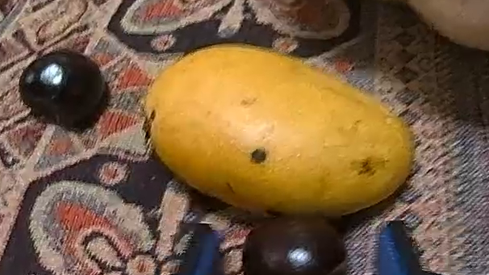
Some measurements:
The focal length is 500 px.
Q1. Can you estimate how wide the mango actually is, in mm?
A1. From the image, the width of the mango is estimated at 43 mm.

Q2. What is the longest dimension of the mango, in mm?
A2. The longest measurement of the mango is around 73 mm.

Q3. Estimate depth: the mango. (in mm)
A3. From the viewpoint of this photo, the mango is 118 mm away.

